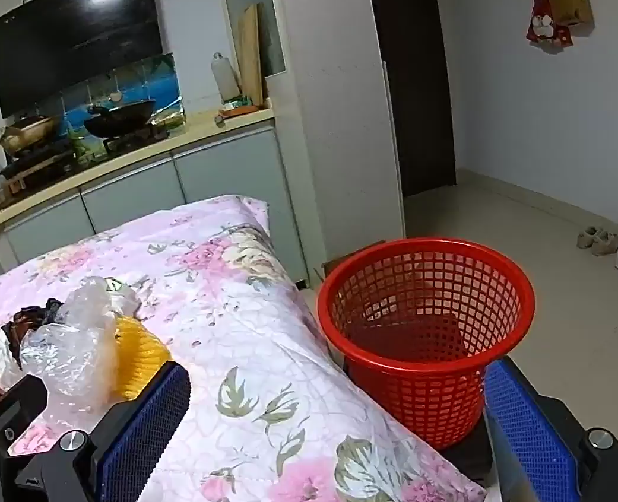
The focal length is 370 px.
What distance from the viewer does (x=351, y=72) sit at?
3.347 ft

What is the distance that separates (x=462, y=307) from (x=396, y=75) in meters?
1.973

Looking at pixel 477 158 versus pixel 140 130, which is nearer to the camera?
pixel 140 130

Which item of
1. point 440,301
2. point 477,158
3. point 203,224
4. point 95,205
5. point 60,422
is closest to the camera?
point 60,422

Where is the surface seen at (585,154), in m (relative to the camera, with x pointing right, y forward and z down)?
(1.387, 1.416, -0.509)

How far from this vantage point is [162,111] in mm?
1568

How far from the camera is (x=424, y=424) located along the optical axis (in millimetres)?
308

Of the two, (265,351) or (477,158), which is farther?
(477,158)

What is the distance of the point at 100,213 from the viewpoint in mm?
1137

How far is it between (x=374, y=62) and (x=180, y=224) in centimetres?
82.4

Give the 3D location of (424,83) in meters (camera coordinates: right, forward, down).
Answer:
(0.709, 2.062, -1.071)

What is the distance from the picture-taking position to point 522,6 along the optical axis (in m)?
1.354

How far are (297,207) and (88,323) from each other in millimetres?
1154

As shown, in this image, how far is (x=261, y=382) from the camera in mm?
236

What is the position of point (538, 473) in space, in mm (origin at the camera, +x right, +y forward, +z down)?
(54, 62, 53)

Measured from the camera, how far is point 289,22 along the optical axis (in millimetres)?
901

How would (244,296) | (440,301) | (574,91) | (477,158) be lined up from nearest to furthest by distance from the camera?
(244,296), (440,301), (574,91), (477,158)

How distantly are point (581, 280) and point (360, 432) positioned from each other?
4.829ft

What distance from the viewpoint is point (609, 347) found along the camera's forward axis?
0.869 meters

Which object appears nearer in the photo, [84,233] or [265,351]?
[265,351]

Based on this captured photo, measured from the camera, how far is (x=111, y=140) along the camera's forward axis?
130.9 cm

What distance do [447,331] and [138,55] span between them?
164.2 cm

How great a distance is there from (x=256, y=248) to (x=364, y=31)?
0.897m
